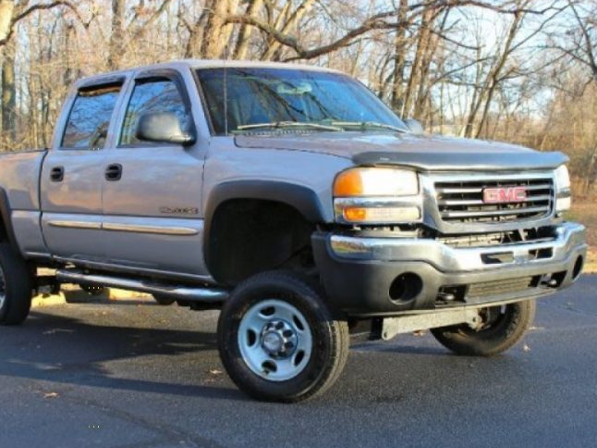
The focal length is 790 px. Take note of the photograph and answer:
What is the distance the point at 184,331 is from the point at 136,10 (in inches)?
370

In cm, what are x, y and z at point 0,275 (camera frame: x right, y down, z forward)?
(-293, 50, 771)

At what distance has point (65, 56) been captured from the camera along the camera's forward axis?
16.4 metres

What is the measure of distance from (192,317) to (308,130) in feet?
11.1

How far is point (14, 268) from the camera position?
7482mm

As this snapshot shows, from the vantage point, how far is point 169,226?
5.65 metres

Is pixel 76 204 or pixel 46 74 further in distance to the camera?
pixel 46 74

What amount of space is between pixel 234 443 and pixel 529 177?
2499 millimetres

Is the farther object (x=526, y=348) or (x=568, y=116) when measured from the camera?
(x=568, y=116)

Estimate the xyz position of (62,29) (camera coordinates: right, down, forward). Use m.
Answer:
(-5.33, -4.39, 17.86)

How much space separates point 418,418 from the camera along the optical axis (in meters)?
4.77

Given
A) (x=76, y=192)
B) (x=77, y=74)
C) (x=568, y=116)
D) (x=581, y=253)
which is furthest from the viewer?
(x=568, y=116)

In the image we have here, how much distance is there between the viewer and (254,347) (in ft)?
16.8

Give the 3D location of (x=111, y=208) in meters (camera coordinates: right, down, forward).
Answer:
(-1.46, -0.12, 6.16)

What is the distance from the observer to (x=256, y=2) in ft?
54.1

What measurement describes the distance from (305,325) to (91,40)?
1143 cm

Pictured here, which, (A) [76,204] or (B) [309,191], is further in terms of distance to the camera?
(A) [76,204]

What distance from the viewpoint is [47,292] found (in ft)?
26.6

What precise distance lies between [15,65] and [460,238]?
21.6 m

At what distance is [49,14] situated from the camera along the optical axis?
1790 centimetres

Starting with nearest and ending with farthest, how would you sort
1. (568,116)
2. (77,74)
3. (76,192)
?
1. (76,192)
2. (77,74)
3. (568,116)

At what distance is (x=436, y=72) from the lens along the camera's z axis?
81.5 feet

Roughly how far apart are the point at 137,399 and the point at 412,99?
19028 mm
